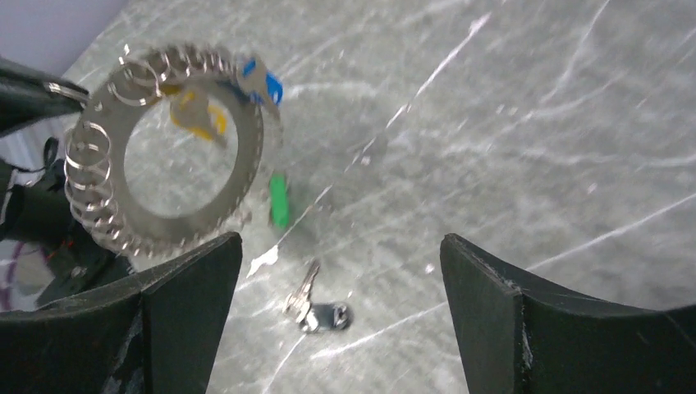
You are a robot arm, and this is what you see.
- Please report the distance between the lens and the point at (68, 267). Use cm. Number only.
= 40.7
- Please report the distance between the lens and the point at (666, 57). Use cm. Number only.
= 26.5
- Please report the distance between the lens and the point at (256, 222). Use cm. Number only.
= 34.8
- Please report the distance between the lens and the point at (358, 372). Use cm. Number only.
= 27.4
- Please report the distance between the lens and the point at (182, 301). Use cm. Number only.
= 9.7
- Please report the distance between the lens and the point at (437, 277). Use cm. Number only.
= 27.5
